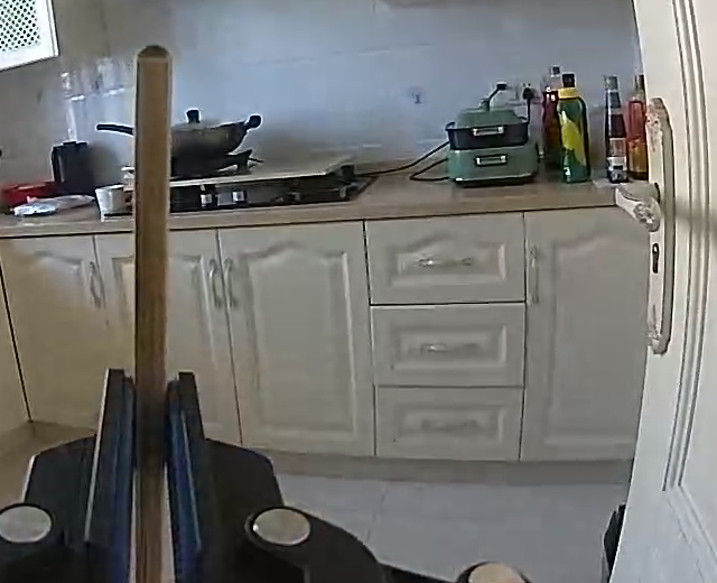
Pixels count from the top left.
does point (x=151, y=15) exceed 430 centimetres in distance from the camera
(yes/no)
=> No
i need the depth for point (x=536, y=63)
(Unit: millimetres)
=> 1886 millimetres
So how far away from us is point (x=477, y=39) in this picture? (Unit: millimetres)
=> 1900 millimetres
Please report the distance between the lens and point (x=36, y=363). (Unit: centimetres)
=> 202.5 centimetres
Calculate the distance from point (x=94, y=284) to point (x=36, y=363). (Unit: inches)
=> 15.6 inches
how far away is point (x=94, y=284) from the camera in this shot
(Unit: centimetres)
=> 187.9 centimetres
